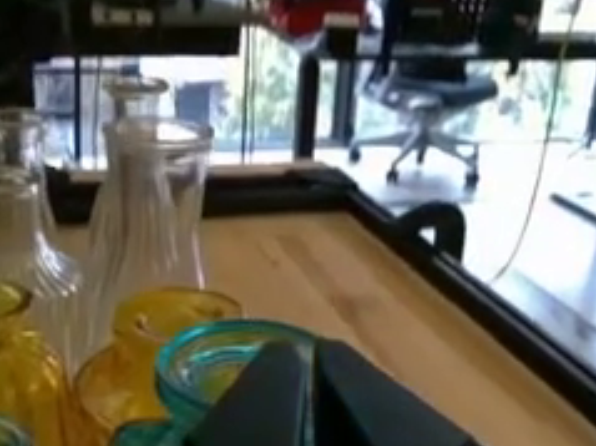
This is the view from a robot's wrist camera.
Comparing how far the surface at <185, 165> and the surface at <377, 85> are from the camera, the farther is the surface at <377, 85>.
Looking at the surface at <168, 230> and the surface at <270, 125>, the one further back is the surface at <270, 125>.
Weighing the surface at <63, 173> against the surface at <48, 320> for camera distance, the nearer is the surface at <48, 320>.
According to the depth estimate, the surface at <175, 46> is 115 cm from the camera.
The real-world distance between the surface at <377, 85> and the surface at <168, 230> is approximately 342 cm.
